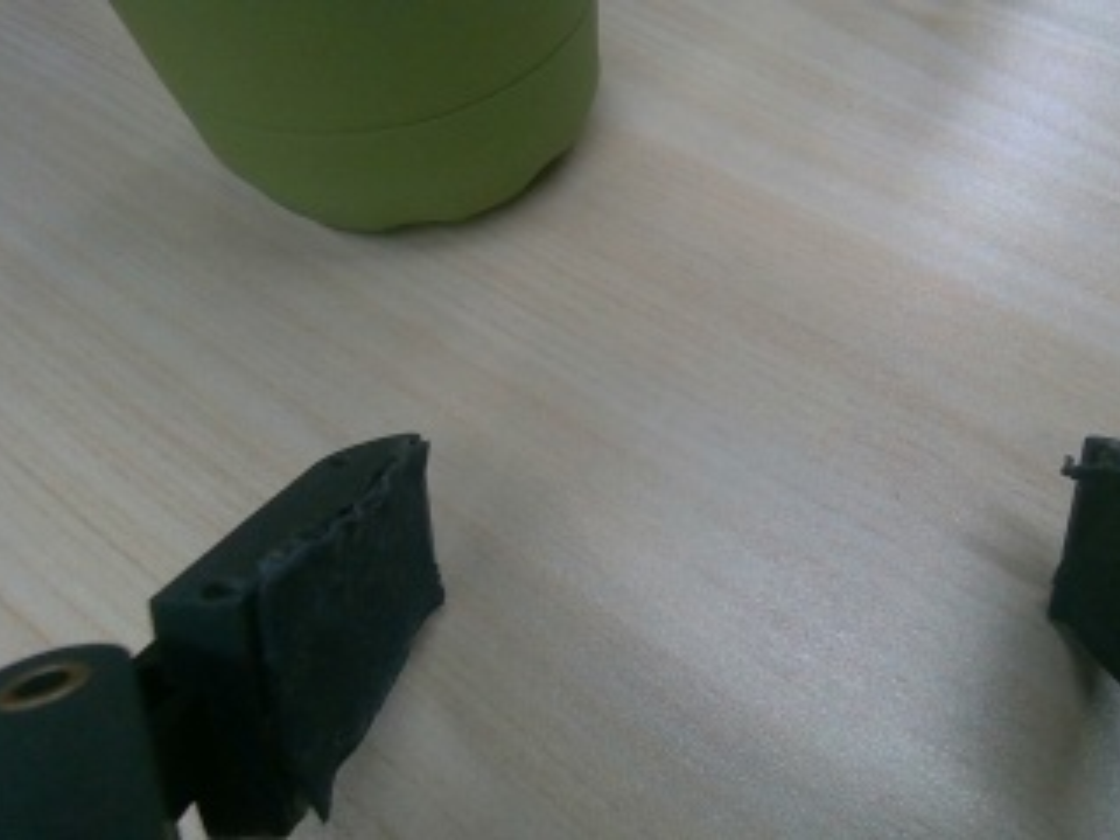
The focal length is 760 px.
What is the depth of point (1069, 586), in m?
0.09
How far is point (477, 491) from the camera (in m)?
0.11
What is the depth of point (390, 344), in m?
0.12
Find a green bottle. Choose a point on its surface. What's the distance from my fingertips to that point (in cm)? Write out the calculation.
Where the fingertips would meet: at (733, 478), depth ≈ 11.2 cm
Green bottle: at (390, 110), depth ≈ 10.5 cm
Forward = object depth − fingertip depth = 10.5 − 11.2 = -0.7 cm
Right of the fingertips ≈ -4.8 cm
Down from the fingertips ≈ -5.2 cm
Total distance = √(forward² + right² + down²) = √((-0.7)² + (-4.8)² + (-5.2)²) = 7.1 cm
